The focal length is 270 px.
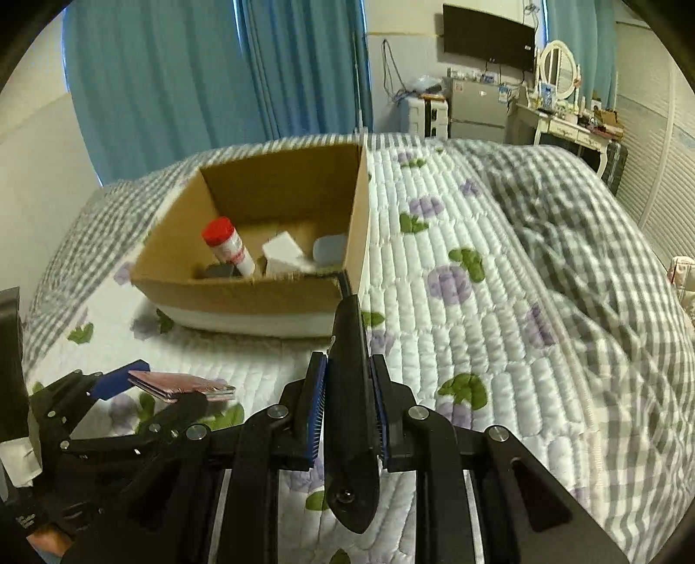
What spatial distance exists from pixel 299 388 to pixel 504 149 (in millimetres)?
435

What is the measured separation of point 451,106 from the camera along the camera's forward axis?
1.298 m

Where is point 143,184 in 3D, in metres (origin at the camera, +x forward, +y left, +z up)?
(0.441, 0.462, 0.243)

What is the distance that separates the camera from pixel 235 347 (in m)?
0.255

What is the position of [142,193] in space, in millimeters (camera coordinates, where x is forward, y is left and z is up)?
(426, 446, 213)

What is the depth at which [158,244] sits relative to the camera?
23.5cm

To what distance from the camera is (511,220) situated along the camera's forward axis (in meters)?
0.269

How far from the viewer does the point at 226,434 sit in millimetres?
69

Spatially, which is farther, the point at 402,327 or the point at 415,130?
the point at 415,130

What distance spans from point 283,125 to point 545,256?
229.9cm

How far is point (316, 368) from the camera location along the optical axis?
0.344 ft

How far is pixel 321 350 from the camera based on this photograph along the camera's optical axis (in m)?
0.249

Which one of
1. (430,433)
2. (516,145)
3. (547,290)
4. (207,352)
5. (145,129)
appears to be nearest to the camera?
(430,433)

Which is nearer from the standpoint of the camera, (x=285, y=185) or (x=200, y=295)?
(x=200, y=295)

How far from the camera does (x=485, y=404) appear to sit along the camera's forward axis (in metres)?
0.149

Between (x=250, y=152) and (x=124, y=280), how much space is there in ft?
1.311

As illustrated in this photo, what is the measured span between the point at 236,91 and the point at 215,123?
0.416m
